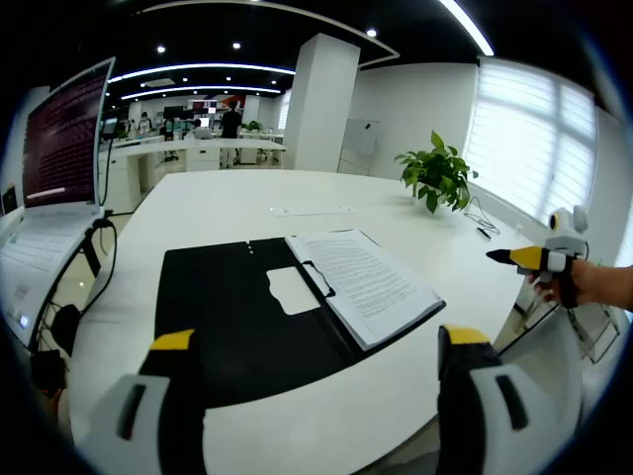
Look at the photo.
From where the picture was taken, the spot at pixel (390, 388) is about 21.3 cm away.
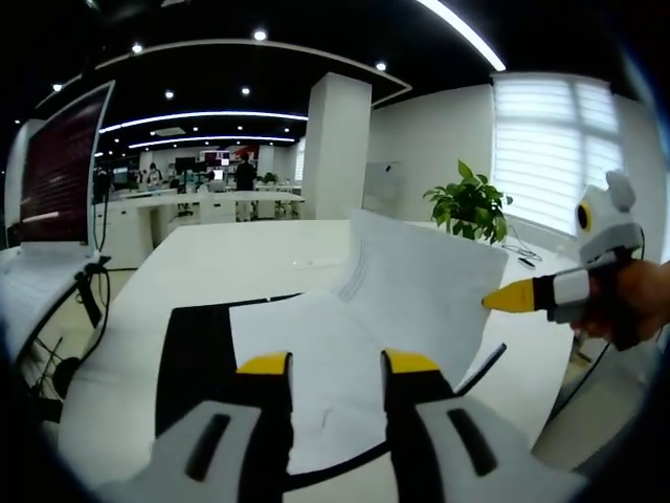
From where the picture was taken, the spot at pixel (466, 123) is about 213.7 cm away.
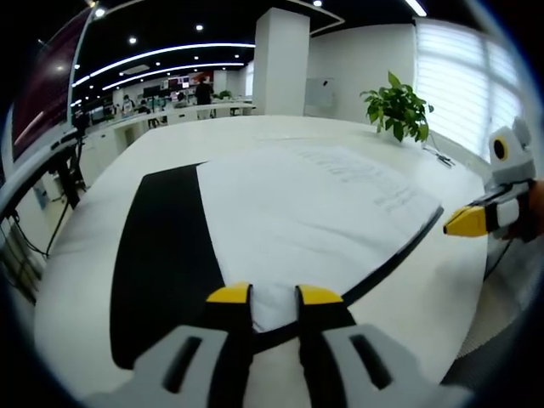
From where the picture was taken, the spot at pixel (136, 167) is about 31.4 cm away.
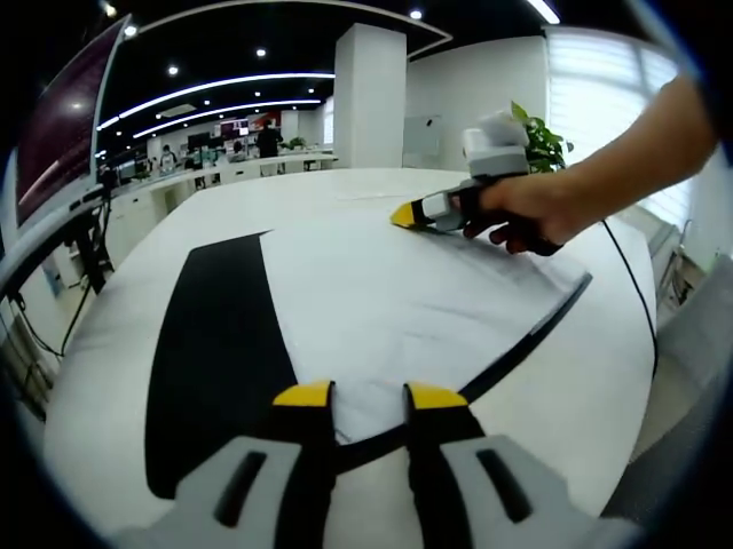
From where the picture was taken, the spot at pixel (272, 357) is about 13.8 cm away.
